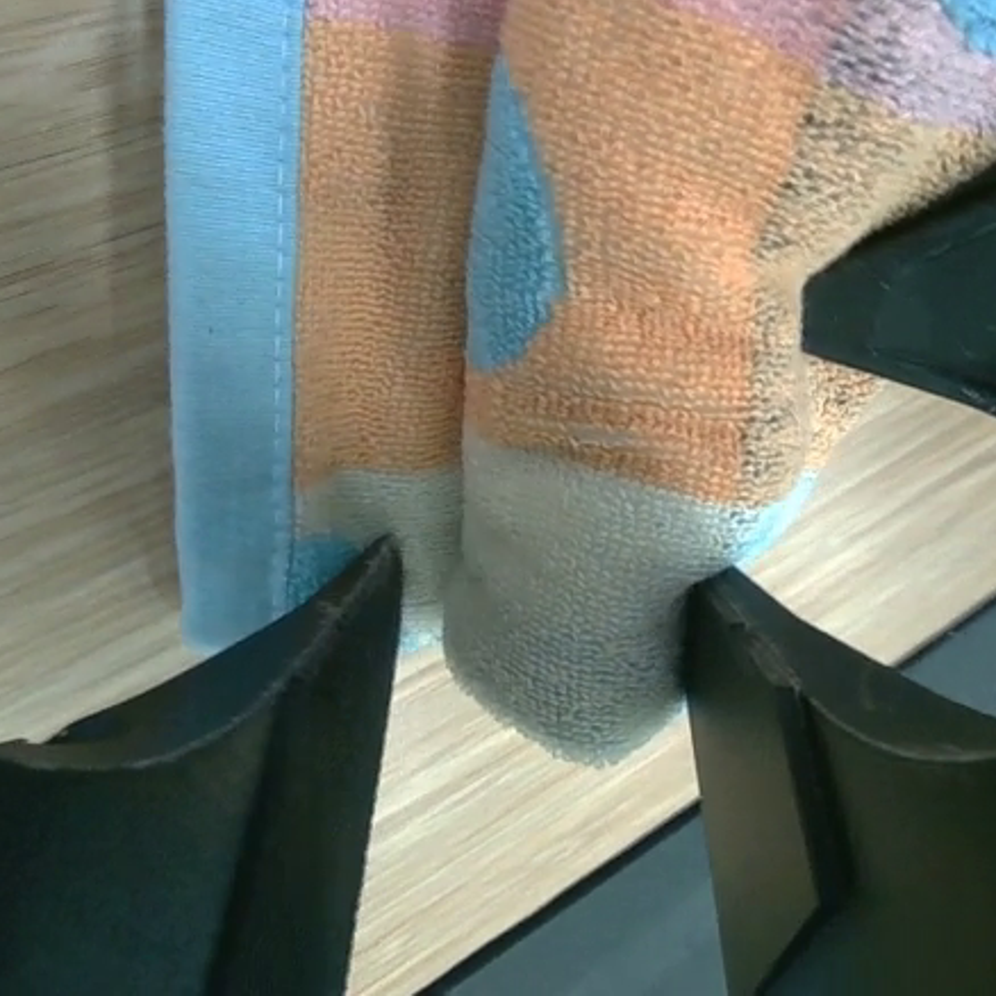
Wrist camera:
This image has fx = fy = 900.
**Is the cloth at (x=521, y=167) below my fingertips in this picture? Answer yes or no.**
no

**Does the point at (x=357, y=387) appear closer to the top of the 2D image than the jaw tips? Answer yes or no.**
yes

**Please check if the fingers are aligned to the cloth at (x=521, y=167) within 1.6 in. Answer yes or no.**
no

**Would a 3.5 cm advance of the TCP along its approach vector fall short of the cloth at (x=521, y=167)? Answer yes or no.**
no

